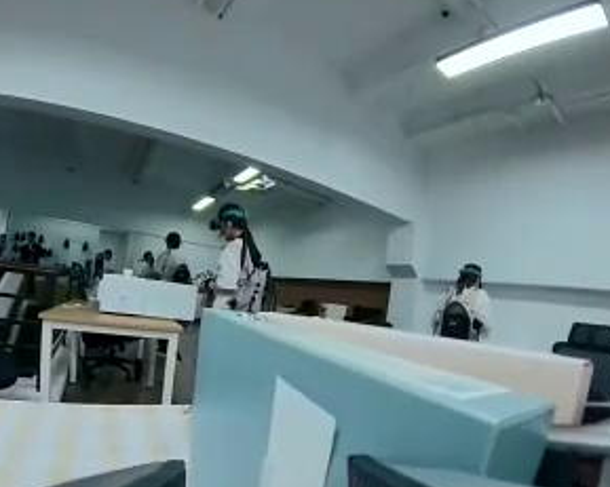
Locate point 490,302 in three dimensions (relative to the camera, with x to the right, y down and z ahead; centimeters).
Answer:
(186.5, 53.2, 296.9)

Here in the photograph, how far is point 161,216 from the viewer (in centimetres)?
565.5

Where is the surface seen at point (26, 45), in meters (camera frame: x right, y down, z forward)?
(-1.897, -1.535, 1.649)

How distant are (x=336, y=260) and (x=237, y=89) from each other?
295.7 cm

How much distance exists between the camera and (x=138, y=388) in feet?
7.679

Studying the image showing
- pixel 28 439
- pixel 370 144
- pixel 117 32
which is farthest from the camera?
pixel 370 144

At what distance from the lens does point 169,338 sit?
5.274ft

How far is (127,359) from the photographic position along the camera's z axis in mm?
2652

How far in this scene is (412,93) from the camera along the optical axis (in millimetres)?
3278

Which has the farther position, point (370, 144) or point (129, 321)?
point (370, 144)

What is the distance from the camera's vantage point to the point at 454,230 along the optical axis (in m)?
3.374

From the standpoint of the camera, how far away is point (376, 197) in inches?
133.00

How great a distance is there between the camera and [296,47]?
293.6cm

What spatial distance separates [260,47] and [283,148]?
3.204ft

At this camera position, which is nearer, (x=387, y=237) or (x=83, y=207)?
(x=387, y=237)

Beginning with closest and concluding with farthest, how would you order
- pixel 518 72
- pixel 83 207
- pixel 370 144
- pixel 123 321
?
pixel 123 321
pixel 518 72
pixel 370 144
pixel 83 207

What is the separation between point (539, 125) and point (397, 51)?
1544mm

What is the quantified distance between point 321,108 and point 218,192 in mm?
2956

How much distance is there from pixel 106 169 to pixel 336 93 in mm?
4325

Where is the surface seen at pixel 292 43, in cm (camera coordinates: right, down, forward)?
(-8.0, -193.4, 289.8)

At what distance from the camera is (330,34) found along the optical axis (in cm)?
276.7

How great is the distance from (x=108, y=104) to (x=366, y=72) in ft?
7.833

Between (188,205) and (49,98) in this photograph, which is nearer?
(49,98)
